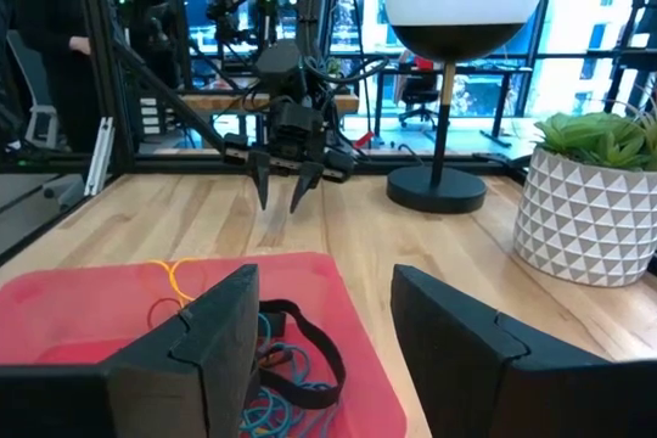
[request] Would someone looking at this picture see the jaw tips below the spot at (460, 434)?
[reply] No.
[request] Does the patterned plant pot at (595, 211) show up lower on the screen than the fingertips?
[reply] No.
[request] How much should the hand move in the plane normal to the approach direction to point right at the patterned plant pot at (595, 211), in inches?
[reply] 11 inches right; 3 inches down.
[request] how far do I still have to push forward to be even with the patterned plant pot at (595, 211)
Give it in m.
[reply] 0.26 meters.
